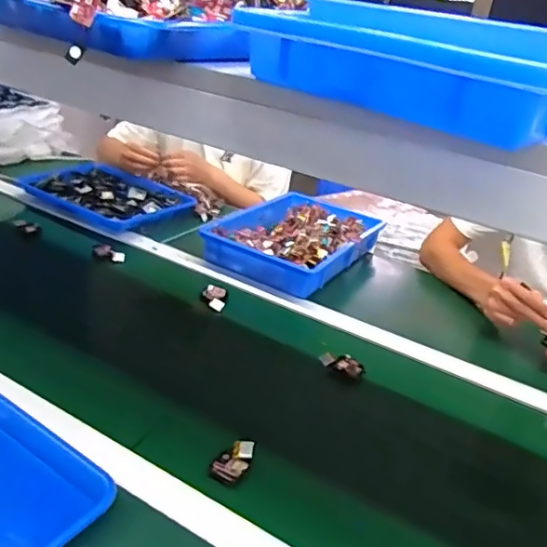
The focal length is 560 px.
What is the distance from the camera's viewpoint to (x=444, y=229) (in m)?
1.12

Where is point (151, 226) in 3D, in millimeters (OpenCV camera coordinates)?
(-242, -93, 1103)

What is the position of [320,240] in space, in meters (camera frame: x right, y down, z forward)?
(0.087, -0.061, 1.035)

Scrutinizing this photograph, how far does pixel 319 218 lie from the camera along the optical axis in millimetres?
1128

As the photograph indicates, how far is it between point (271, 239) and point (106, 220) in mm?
325

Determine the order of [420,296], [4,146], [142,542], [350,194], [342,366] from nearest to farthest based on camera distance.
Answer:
[142,542]
[342,366]
[420,296]
[4,146]
[350,194]

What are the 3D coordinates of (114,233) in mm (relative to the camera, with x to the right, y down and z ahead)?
(-297, -74, 1046)

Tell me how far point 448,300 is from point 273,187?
486 millimetres

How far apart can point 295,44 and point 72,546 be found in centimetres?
45.9

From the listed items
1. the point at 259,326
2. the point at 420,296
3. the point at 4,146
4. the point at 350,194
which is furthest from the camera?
the point at 350,194

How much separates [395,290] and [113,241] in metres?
0.56

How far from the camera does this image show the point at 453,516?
812 mm

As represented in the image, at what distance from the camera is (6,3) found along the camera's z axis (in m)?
0.41

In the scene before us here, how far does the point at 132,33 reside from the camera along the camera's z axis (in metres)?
0.36

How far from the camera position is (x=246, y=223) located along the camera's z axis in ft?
3.70

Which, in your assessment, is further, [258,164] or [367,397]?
[258,164]

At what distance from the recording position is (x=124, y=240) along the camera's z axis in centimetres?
103.5

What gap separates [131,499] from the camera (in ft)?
1.72

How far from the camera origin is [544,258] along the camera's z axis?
41.13 inches

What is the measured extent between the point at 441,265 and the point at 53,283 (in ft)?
2.36

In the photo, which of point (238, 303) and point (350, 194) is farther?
point (350, 194)

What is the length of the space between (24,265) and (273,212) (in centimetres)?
50.6

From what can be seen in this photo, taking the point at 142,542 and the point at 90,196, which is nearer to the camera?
the point at 142,542
